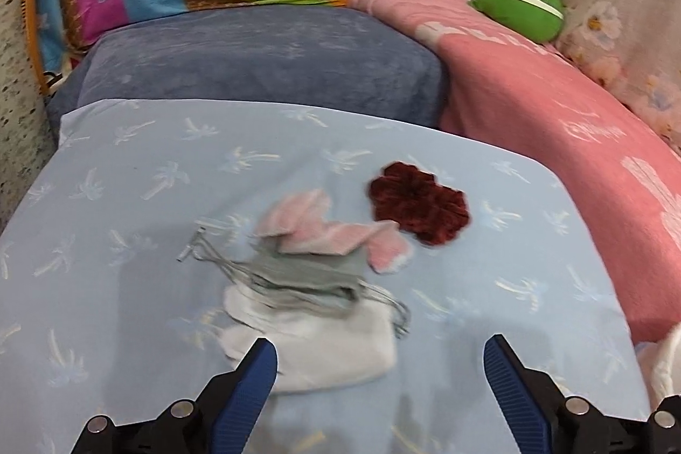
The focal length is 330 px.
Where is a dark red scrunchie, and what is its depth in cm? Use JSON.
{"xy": [405, 195], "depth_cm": 27.2}
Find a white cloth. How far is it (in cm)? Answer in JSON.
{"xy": [321, 353], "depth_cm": 18.3}
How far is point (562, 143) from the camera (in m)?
0.441
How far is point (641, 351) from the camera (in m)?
0.328
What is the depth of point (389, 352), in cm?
19.3
